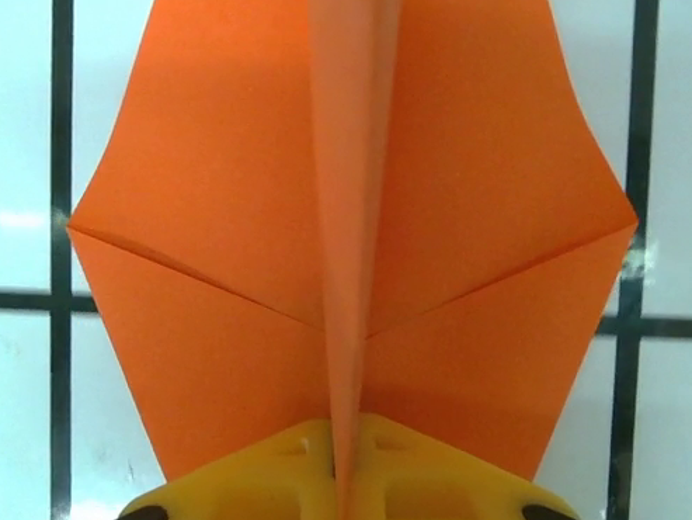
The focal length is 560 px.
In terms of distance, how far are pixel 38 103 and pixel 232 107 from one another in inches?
1.44

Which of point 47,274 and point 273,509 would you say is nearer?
point 273,509

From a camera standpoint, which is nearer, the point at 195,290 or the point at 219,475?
the point at 219,475

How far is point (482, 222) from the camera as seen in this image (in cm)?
9.3

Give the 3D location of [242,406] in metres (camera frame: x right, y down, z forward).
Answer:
(-0.018, 0.026, 0.098)

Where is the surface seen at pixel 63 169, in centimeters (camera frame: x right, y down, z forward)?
(-5.1, -1.6, 9.8)

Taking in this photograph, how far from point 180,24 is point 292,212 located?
38mm

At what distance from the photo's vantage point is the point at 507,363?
0.312ft

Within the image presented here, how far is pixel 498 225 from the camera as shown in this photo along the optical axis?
0.093m

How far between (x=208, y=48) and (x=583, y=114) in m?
0.064

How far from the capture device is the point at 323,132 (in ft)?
0.310

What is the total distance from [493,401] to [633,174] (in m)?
0.046

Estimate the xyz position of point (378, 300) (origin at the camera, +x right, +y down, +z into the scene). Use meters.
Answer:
(0.005, 0.007, 0.094)

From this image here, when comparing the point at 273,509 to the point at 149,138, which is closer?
the point at 273,509

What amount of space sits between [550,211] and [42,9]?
0.096 metres

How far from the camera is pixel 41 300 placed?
0.330 ft

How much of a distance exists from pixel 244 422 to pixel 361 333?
0.026 meters

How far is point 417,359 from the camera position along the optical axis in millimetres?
95

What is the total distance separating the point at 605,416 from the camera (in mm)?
99

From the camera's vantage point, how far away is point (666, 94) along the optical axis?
0.094 meters

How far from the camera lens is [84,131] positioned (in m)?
0.098
